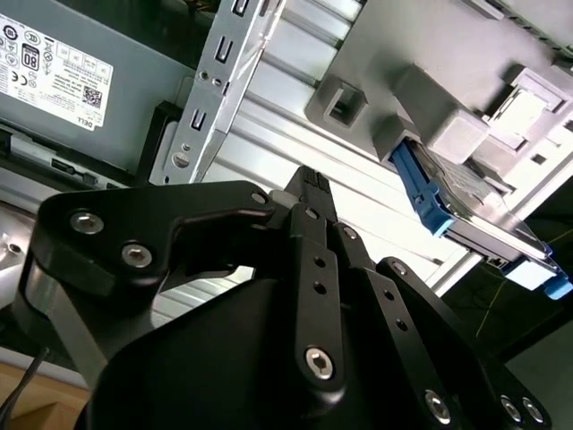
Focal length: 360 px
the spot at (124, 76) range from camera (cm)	18.9
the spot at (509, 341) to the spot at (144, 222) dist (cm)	209.1
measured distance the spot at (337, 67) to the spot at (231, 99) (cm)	10.3
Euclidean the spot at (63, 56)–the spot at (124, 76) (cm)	3.3
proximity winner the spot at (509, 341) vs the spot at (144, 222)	spot at (144, 222)
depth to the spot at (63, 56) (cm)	18.5
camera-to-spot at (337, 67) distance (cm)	32.3
